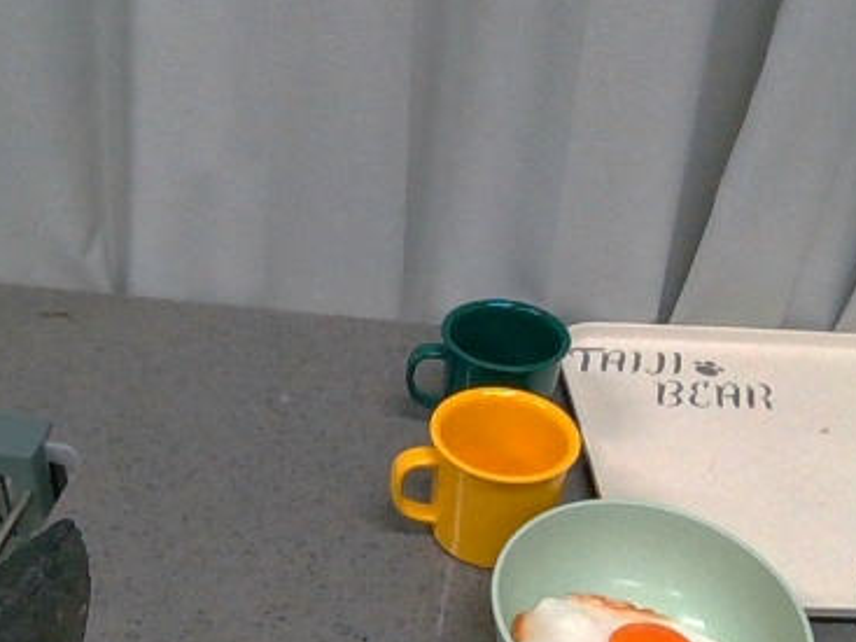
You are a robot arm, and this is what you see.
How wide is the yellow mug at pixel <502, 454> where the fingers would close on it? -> ~90 mm
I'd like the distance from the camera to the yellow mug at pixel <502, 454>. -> ~506 mm
